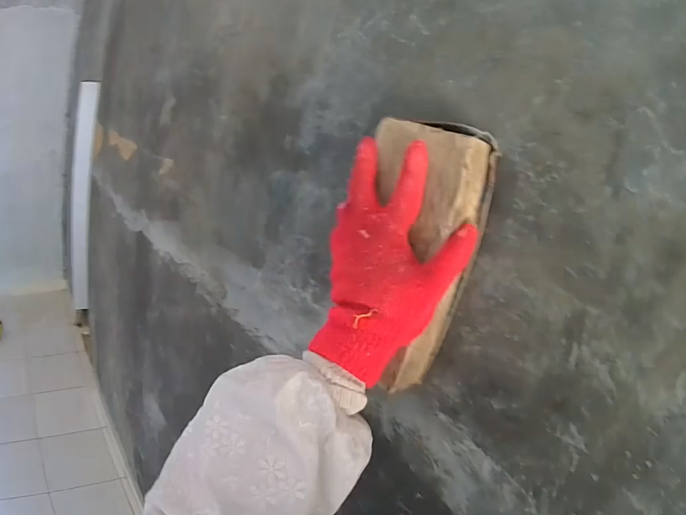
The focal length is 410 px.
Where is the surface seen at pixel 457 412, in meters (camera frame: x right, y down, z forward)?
(0.108, 0.135, 0.340)

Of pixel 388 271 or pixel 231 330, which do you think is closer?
pixel 388 271

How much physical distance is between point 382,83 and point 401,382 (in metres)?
0.285

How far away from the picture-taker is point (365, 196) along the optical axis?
32.0 centimetres

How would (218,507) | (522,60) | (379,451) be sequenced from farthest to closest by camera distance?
(379,451), (522,60), (218,507)

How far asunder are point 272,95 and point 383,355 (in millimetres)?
392

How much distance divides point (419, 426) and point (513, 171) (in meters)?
0.248

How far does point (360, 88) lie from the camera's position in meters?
0.405

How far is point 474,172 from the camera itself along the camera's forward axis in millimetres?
288

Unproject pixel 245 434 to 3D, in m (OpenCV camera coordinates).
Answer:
(-0.065, 0.124, 0.259)

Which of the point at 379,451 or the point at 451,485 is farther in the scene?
the point at 379,451

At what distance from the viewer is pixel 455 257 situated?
0.289 meters

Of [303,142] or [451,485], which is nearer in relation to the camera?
[451,485]

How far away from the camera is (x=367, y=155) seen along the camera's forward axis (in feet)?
1.077

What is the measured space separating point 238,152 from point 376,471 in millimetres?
482

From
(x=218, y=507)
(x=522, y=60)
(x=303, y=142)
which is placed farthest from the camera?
(x=303, y=142)

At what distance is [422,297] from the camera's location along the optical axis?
0.288 metres

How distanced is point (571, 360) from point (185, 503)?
0.963 feet

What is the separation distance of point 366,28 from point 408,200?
0.218m

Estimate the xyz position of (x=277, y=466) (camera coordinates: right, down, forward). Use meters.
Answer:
(-0.041, 0.141, 0.248)

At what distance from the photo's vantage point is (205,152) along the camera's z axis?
0.681 meters

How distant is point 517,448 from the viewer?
0.295 metres

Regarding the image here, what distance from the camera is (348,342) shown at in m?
0.288
